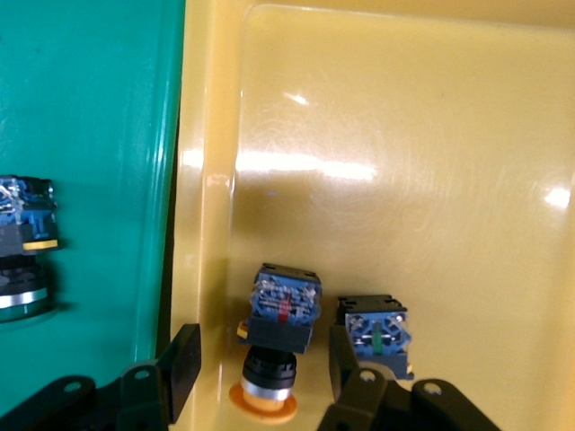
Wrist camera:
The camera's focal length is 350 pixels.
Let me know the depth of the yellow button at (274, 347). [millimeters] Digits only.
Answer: 180
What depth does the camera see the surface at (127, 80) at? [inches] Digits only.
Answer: 7.6
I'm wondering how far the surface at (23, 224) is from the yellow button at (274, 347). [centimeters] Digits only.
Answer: 14.3
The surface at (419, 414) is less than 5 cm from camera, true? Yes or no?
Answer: no
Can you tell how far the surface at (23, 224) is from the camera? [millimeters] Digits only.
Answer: 175
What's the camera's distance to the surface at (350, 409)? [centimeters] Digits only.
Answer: 9.1
